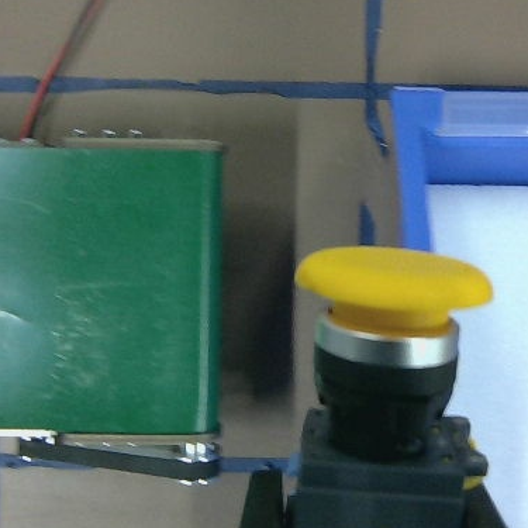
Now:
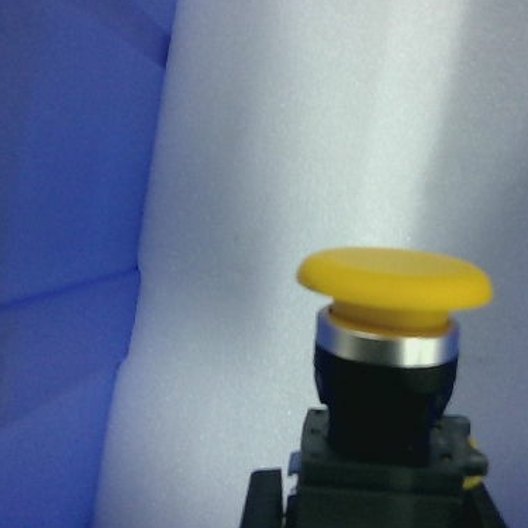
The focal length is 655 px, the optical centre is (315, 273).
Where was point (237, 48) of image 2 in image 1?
hidden
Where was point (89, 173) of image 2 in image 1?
hidden
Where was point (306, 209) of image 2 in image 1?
[498, 359]
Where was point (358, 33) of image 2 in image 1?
[516, 254]
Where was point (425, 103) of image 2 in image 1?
out of view
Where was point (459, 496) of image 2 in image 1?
on the gripper
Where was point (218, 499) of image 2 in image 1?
out of view
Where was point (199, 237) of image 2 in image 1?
hidden
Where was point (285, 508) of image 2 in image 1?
on the gripper
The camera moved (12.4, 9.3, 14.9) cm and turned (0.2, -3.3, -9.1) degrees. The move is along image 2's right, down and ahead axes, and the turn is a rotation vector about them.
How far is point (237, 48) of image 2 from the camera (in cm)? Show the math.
Same point in image 1: hidden, so can't triangulate
Depth ≈ 22.8 cm
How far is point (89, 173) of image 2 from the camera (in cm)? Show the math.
Same point in image 1: hidden, so can't triangulate
Depth ≈ 18.5 cm
